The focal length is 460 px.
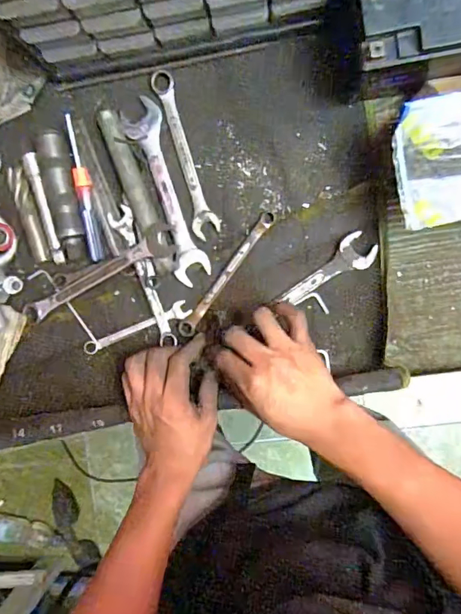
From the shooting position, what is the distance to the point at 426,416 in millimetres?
1234

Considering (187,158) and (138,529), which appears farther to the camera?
(187,158)

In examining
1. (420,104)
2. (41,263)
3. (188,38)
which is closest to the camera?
(420,104)

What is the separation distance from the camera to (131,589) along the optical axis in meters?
0.394

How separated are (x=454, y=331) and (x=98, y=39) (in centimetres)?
45.8

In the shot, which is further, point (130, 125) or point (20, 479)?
point (20, 479)

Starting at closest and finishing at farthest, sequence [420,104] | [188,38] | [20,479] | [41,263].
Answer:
[420,104], [188,38], [41,263], [20,479]

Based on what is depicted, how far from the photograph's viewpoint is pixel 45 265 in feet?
1.658

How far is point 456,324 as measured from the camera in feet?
1.599

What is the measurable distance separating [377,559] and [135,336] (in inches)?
12.48

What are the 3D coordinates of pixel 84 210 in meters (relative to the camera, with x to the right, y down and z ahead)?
(-0.154, -0.102, 0.481)

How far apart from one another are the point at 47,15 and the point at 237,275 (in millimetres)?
287

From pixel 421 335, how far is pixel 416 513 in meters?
0.190

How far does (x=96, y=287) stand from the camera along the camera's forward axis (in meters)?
0.502

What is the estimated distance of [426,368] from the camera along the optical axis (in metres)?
0.491

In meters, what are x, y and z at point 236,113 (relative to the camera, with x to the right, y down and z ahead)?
(0.006, -0.205, 0.484)

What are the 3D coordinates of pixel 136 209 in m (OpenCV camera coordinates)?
(-0.099, -0.102, 0.479)

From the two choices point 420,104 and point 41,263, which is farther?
point 41,263

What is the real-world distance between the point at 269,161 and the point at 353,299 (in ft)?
0.561

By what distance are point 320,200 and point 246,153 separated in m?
0.092

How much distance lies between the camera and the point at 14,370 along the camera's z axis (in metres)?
0.514

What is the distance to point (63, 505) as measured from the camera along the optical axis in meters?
1.312

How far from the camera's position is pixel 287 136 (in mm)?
478
